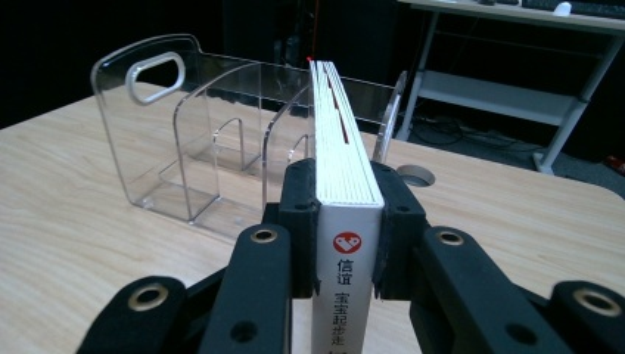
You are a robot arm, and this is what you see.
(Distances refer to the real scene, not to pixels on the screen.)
- point (53, 319)–point (124, 229) distance: 9 centimetres
- true distance point (186, 70) to point (472, 272): 37 centimetres
- camera distance difference point (552, 211) vs point (124, 229): 6 centimetres
- point (53, 319) distance to camera: 23 centimetres
- Euclidean distance point (552, 211) to point (229, 232): 36 centimetres
- depth to point (229, 232): 31 centimetres
- nearer to lens (point (151, 307) / point (186, 70)): point (151, 307)
- lens-to-point (472, 272) distance: 6 centimetres
